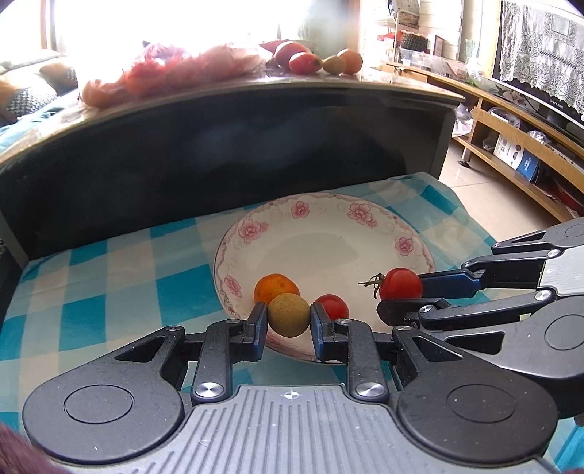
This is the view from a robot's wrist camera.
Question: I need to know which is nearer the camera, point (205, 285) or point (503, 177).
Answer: point (205, 285)

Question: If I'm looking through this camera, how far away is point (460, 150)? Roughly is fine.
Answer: 1.19 metres

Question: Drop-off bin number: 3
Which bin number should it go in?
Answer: It should go in bin number 3.

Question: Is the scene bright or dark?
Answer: Bright

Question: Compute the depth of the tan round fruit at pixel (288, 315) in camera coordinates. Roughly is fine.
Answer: 0.14 metres

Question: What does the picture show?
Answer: A black gripper holds a small round tan item over a floral-rimmed plate with orange and red round items, on a checked cloth, while another gripper holds a red one at the right.

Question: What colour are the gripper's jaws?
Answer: The gripper's jaws are black.

